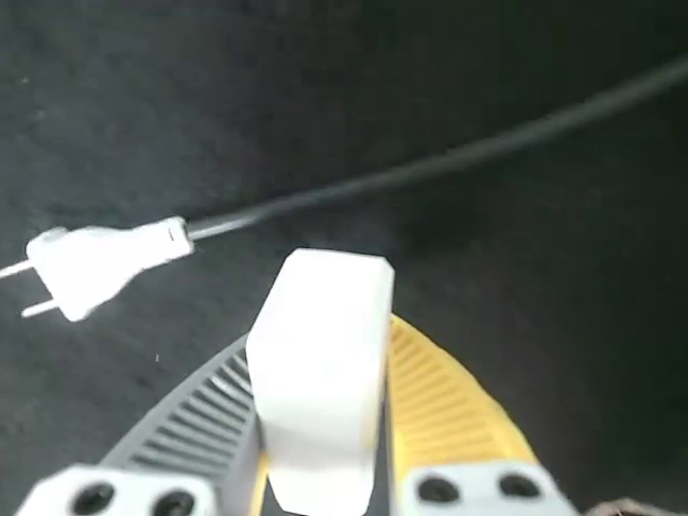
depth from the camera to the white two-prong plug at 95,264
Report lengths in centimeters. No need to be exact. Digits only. 14
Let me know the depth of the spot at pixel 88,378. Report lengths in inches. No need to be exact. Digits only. 7
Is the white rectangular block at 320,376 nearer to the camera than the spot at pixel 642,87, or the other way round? white rectangular block at 320,376
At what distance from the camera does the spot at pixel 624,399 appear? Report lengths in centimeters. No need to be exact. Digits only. 16
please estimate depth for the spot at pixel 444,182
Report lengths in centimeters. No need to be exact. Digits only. 13
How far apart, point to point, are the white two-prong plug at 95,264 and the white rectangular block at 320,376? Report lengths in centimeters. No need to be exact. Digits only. 9
